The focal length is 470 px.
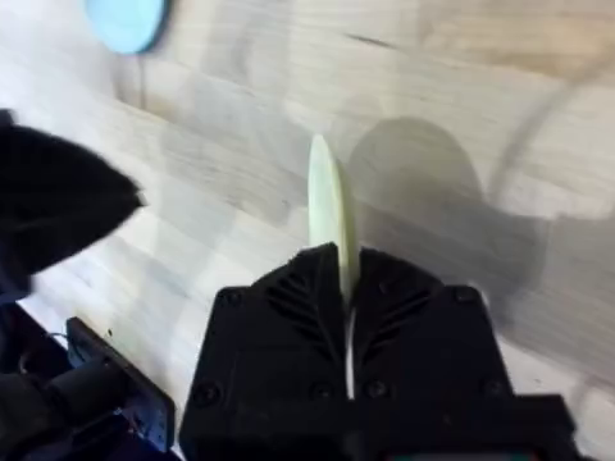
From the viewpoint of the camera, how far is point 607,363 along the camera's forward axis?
0.714 feet

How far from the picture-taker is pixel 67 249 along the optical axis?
0.682ft

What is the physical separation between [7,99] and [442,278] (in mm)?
556

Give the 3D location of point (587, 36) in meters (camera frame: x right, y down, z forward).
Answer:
(0.118, -0.082, 0.187)

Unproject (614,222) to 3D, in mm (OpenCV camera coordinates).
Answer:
(137, -4, 200)

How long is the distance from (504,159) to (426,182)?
0.045 meters

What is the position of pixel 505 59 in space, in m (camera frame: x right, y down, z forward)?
(0.092, -0.080, 0.211)

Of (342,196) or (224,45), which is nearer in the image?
(342,196)

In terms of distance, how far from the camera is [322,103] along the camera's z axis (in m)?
0.285

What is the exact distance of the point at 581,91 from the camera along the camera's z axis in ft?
0.637

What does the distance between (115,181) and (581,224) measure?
0.713 feet

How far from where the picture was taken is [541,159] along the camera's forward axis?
0.213 metres

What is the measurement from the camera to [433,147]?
0.246m

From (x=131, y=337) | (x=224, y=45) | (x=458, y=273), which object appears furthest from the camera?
(x=131, y=337)

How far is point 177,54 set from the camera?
35.8cm

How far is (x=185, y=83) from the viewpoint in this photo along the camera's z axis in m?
0.362

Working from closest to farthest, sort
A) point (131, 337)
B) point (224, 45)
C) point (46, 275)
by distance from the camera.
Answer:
point (224, 45) → point (131, 337) → point (46, 275)

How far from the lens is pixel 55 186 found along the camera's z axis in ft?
0.689

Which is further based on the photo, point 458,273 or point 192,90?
point 192,90

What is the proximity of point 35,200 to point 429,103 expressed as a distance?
0.188 metres

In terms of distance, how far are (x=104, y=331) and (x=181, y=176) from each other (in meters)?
0.269

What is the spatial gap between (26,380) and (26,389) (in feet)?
0.048

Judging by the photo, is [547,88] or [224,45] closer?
[547,88]
